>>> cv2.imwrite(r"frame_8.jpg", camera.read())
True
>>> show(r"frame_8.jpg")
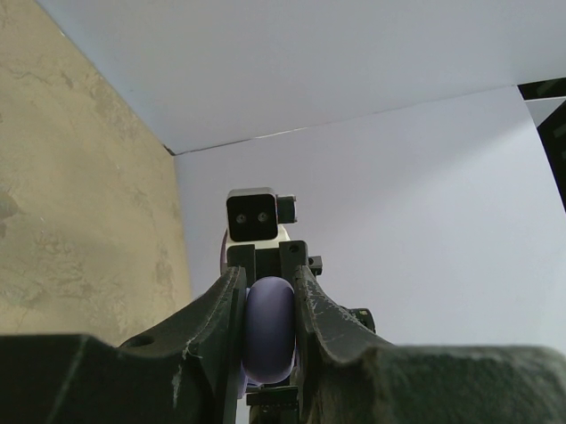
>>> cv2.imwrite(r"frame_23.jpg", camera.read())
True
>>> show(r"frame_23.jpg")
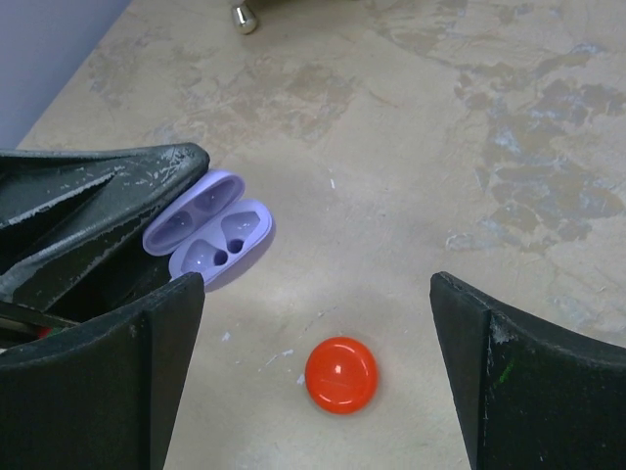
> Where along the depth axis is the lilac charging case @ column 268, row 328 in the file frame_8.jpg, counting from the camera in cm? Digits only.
12.1
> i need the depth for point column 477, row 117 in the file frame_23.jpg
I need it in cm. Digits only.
30.8
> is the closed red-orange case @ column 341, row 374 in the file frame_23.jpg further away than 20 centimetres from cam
yep
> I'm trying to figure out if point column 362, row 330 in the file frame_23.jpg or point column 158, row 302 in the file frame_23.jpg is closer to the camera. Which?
point column 158, row 302 in the file frame_23.jpg
